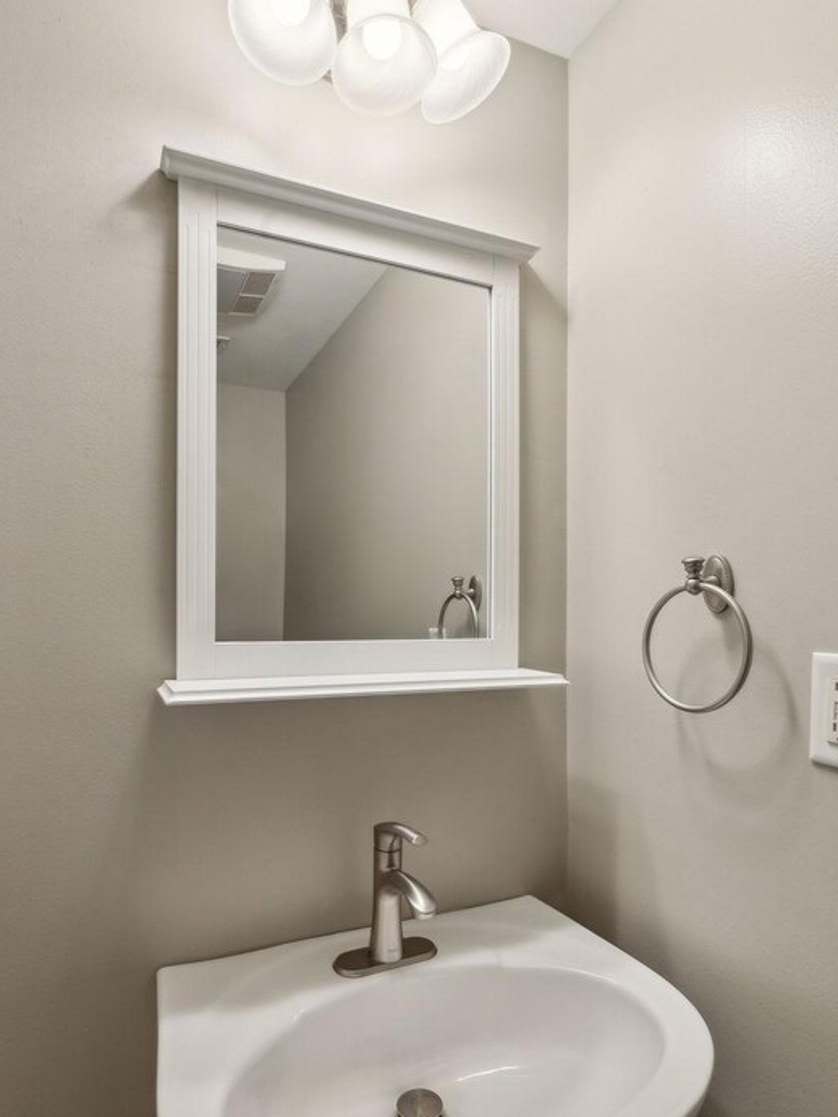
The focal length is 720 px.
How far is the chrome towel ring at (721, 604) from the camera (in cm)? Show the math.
Opposite edges: (698, 557), (698, 715)
Actual size ≈ 20.7 cm
Apparent size = 715 − 557 = 158 px
Depth = focal length × actual size / apparent size = 720 × 20.7 / 158 = 94.3 cm
